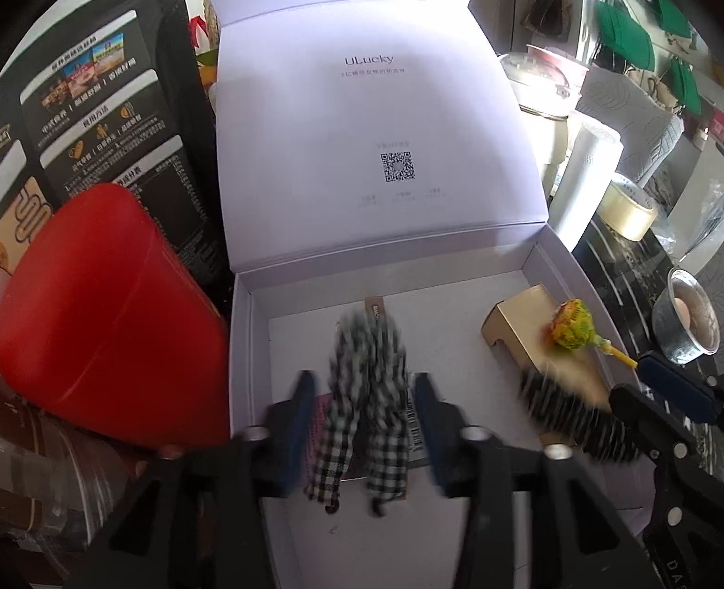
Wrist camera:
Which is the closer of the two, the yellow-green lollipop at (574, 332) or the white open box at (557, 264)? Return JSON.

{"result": "yellow-green lollipop"}

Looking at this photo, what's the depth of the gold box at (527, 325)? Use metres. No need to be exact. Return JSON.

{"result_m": 0.15}

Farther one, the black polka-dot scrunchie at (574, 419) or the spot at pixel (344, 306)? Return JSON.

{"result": "spot at pixel (344, 306)"}

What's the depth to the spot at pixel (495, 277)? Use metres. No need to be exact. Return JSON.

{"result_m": 0.21}

